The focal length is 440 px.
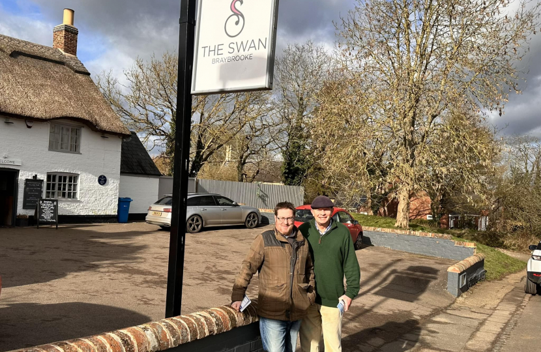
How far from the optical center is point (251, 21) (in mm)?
3939

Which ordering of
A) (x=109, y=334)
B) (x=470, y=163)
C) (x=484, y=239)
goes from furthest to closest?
(x=484, y=239) → (x=470, y=163) → (x=109, y=334)

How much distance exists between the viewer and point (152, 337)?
309 centimetres

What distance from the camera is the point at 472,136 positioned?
1875cm

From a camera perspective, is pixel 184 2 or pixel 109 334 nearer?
pixel 109 334

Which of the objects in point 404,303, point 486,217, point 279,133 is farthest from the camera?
point 279,133

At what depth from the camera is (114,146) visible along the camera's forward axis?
20.7 m

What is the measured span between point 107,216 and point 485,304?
53.7 ft

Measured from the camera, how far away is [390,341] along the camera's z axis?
250 inches

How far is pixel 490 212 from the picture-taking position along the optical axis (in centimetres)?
2633

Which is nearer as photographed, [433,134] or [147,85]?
[433,134]

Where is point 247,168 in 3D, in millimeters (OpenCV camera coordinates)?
(-2433, -788, 46344)

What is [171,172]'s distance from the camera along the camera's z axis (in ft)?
115

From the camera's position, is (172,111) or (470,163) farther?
(172,111)

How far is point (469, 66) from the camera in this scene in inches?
699

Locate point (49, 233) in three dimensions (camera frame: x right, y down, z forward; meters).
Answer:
(-7.57, 1.95, 15.07)

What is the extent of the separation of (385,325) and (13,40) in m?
20.4

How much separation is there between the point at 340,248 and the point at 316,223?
336 mm

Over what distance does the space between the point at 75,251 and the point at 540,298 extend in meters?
11.6

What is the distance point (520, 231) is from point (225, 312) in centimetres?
2533

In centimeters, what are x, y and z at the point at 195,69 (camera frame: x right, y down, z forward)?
(-69, -99, 410)

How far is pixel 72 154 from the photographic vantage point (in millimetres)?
19031

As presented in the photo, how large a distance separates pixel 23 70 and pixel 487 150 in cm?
1944
